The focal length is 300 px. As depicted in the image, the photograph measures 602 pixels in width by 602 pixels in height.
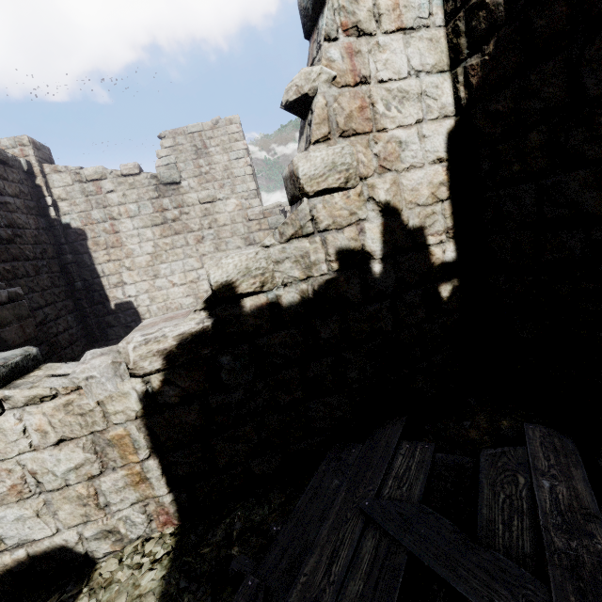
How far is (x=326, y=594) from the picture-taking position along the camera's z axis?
213cm

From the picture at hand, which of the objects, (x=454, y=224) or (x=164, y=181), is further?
(x=164, y=181)

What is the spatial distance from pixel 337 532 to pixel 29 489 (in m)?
3.09

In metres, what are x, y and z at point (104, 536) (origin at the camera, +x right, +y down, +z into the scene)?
(-2.14, 2.57, 3.28)

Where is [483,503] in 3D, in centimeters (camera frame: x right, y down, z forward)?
(149, 166, 246)

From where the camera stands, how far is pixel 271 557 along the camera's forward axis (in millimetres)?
2574

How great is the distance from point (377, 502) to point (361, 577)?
0.60 meters

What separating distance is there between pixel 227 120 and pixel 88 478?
659 inches

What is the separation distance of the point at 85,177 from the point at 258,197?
329 inches

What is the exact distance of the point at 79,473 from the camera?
10.3ft

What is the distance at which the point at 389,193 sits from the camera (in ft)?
11.6

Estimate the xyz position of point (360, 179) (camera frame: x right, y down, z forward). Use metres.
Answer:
(0.68, -1.39, 3.42)

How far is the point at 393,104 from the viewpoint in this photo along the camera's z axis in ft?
11.2

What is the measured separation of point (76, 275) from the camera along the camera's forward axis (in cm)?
1078

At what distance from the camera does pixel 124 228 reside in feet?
36.6

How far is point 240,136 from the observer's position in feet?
51.6

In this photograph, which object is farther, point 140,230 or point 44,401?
point 140,230

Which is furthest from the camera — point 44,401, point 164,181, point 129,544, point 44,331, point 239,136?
point 239,136

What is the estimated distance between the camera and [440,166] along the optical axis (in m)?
3.64

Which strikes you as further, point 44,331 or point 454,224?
point 44,331

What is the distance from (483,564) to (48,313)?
454 inches

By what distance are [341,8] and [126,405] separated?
4.70 m

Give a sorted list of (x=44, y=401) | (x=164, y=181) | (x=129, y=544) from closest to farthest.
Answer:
(x=44, y=401)
(x=129, y=544)
(x=164, y=181)
